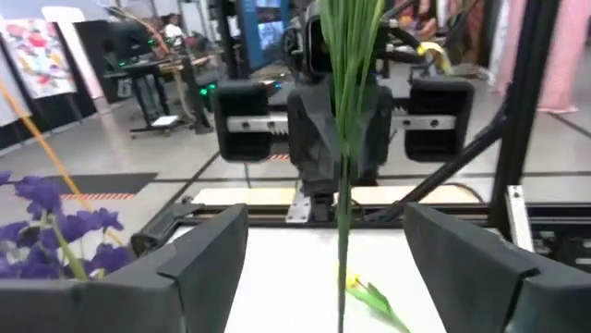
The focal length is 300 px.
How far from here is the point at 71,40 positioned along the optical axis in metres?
4.732

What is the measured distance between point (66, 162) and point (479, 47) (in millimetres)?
5673

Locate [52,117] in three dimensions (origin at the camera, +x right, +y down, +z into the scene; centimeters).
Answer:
(-394.1, -82.6, 474.5)

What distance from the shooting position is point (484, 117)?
3.256 meters

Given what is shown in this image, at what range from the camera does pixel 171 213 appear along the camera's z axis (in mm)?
778

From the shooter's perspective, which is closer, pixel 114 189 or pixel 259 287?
pixel 259 287

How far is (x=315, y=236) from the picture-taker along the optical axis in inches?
25.74

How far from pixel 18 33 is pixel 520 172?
6.176 metres

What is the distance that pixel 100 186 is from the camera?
9.742ft

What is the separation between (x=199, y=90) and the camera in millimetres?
3969

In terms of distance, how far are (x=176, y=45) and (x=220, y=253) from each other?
15.674ft

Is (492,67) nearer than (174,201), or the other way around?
(174,201)

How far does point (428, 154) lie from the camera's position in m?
0.234

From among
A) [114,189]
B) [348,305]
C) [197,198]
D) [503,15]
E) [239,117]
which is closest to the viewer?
[239,117]

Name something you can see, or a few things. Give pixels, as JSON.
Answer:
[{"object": "stem", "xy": [343, 230]}]

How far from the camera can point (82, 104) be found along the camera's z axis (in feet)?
16.803

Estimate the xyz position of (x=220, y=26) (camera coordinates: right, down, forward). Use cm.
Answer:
(-30.5, -56.2, 117.0)

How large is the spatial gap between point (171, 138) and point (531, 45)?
4126mm
